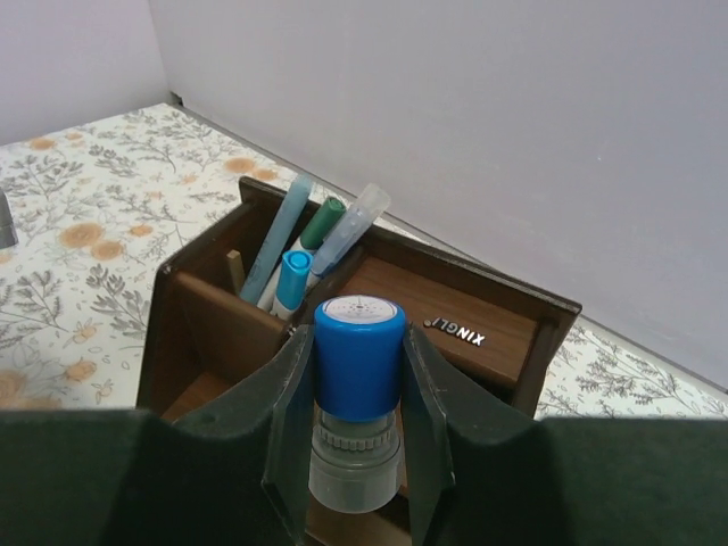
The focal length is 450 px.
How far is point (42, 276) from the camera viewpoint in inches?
15.50

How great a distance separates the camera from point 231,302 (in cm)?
21.2

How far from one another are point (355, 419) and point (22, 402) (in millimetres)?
298

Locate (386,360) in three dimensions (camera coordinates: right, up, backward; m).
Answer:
(0.006, -0.023, -0.124)

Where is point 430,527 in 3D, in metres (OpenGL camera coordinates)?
(0.011, -0.043, -0.076)

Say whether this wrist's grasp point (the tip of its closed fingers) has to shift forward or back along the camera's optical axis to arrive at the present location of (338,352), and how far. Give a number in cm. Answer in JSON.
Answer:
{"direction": "back", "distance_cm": 2.8}

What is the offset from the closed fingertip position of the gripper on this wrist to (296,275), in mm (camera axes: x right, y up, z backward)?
(-27, 20, -36)

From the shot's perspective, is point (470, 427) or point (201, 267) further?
point (201, 267)

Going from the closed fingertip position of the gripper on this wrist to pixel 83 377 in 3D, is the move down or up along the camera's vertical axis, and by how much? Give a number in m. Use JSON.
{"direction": "down", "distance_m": 0.053}

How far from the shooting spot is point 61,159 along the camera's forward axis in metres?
0.544

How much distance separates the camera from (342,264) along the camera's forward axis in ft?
0.763

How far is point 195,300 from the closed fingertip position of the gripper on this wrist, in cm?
11.2

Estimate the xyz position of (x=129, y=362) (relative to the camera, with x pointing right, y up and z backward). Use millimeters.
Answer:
(-178, -64, -335)

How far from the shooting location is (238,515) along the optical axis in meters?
0.060

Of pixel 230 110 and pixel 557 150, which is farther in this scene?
pixel 230 110

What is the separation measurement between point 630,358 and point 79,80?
30.25 inches

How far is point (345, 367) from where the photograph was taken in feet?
0.401

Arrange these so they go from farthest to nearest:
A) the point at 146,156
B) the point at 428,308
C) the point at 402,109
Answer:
1. the point at 146,156
2. the point at 402,109
3. the point at 428,308

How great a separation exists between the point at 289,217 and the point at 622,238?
29.6 centimetres

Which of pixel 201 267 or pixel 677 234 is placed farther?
pixel 677 234

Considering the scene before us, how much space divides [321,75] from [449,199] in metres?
0.210

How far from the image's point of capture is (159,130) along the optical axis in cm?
62.4

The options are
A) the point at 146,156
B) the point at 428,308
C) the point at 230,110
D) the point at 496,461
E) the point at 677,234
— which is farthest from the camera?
the point at 230,110

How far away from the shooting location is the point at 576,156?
0.380 metres

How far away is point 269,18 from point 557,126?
363mm

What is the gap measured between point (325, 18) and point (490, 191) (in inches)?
10.11

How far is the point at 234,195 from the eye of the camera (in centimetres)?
51.5
